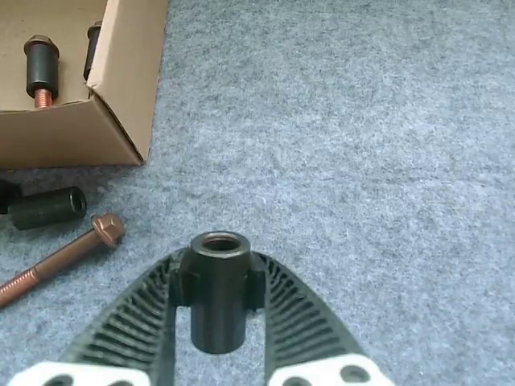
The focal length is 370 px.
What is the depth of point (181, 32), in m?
0.264
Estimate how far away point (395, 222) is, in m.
0.194
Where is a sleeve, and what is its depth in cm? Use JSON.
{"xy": [215, 293], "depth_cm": 11.2}
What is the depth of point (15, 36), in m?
0.270
